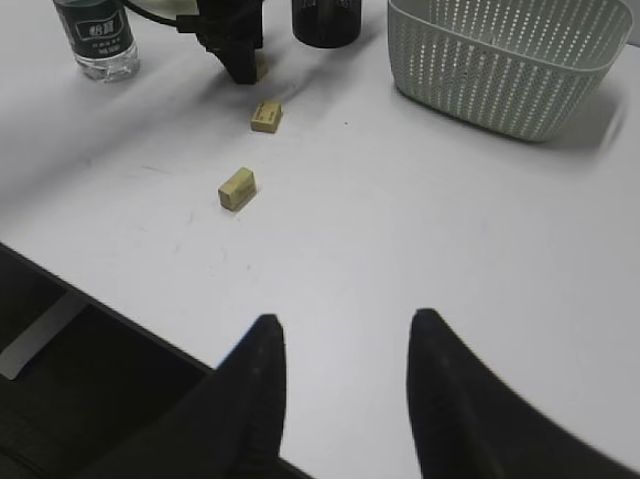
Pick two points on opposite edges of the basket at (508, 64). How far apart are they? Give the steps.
True size ≈ 19.1 cm
Opposite edges: (392, 69), (608, 69)
Apparent size = 608 − 392 = 216 px
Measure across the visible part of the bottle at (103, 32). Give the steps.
True size ≈ 5.5 cm
Opposite edges: (72, 44), (128, 23)
Apparent size = √((128 − 72)² + (44 − 23)²) = 60 px
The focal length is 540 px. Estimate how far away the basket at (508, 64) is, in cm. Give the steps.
Distance from the camera = focal length × true size ÷ apparent size = 540 × 19.1 ÷ 216 = 47.8 cm
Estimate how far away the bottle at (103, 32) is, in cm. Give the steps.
Distance from the camera = focal length × true size ÷ apparent size = 540 × 5.5 ÷ 60 = 49.5 cm
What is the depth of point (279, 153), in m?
0.488
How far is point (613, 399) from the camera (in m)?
0.354
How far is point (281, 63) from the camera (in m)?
0.573
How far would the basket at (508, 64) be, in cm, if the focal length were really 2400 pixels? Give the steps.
Distance from the camera = focal length × true size ÷ apparent size = 2400 × 19.1 ÷ 216 = 212.2 cm
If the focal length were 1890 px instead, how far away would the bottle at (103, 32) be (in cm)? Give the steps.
Distance from the camera = focal length × true size ÷ apparent size = 1890 × 5.5 ÷ 60 = 173.2 cm
